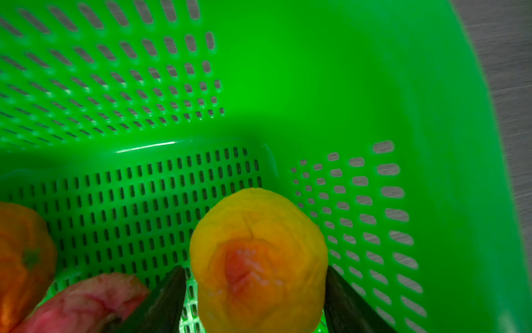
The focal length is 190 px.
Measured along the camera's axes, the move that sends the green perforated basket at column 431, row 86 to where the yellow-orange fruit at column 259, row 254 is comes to 44 mm to the left, 51 mm down and 25 mm forward.
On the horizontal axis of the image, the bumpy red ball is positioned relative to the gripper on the left.
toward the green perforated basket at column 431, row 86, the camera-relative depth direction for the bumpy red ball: closer
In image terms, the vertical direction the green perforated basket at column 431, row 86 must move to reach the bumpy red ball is down.
